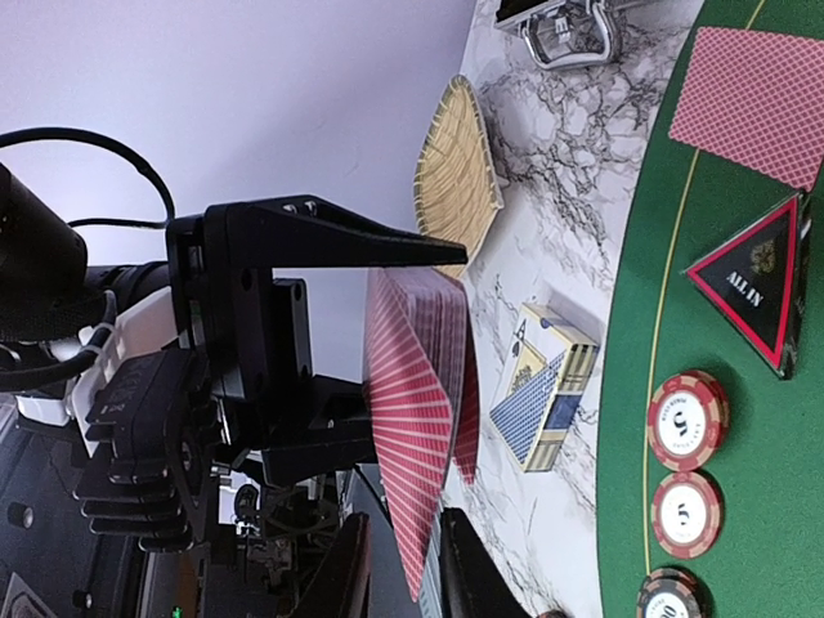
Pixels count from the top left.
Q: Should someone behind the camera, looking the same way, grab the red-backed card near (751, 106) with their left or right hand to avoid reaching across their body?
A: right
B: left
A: A
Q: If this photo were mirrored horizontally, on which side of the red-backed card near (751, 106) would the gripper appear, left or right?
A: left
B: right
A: B
